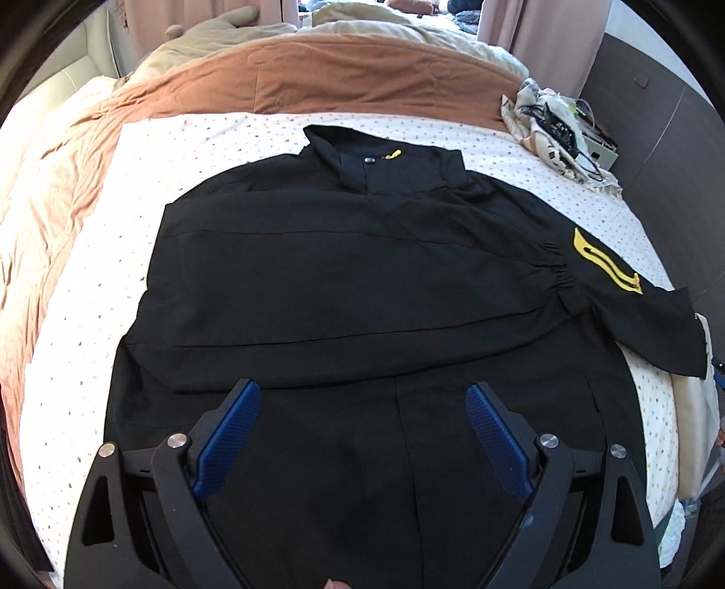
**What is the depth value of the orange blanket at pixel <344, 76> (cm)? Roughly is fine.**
44 cm from the camera.

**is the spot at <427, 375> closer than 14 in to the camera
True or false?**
true

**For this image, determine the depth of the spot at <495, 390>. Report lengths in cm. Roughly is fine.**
About 21 cm from the camera.

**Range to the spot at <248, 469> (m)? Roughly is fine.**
Maybe 0.17 m.

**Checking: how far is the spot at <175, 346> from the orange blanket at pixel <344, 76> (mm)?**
Straight line: 586 mm.

